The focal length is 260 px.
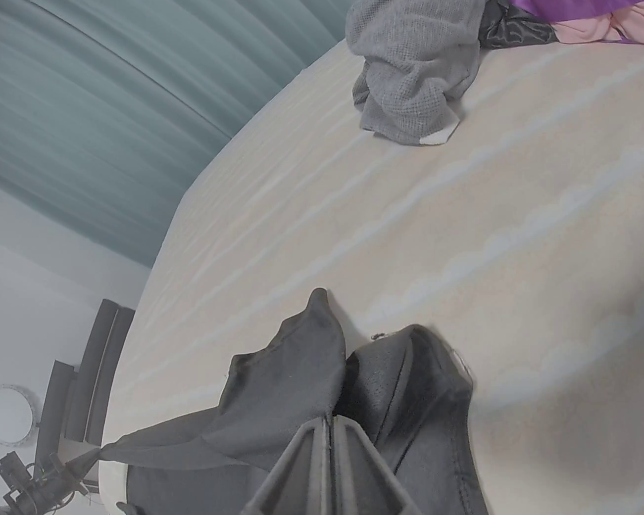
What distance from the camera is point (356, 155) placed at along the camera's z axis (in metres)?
0.293

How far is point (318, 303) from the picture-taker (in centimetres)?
19.6

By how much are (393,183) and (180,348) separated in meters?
0.396

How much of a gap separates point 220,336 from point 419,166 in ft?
0.950

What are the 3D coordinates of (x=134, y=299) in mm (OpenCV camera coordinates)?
(-1744, 347, 2043)

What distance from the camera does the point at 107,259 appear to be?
6.437ft

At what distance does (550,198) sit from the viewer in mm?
127

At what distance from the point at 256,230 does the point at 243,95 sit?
1.220 m

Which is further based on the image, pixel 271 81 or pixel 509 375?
pixel 271 81

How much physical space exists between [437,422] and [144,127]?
1.820 meters

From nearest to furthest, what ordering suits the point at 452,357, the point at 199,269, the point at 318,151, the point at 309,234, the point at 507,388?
the point at 507,388
the point at 452,357
the point at 309,234
the point at 318,151
the point at 199,269

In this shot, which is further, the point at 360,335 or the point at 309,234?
the point at 309,234

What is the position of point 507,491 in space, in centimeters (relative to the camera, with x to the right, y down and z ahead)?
(8.7, 10.5, 7.2)

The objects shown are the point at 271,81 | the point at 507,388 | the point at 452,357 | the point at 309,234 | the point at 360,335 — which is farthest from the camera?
the point at 271,81

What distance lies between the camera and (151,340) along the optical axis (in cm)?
51.5

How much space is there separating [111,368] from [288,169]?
2.259 m

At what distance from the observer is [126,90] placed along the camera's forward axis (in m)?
1.081

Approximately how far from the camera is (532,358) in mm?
98

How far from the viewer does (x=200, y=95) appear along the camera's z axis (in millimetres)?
1188

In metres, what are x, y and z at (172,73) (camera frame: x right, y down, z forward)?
(-0.764, -0.975, 1.077)

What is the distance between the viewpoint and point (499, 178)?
0.157m

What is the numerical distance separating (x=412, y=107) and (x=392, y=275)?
144 millimetres

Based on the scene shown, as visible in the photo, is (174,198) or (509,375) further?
(174,198)
